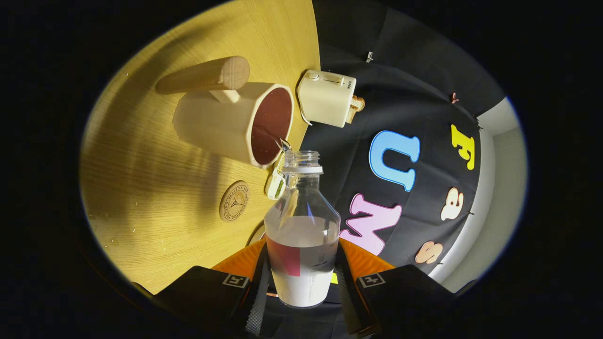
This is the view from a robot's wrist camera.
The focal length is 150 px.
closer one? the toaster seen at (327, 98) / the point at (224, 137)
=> the point at (224, 137)
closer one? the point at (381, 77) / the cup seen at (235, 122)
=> the cup seen at (235, 122)
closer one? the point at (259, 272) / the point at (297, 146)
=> the point at (259, 272)
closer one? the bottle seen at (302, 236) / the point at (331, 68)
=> the bottle seen at (302, 236)
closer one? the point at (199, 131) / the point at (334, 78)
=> the point at (199, 131)
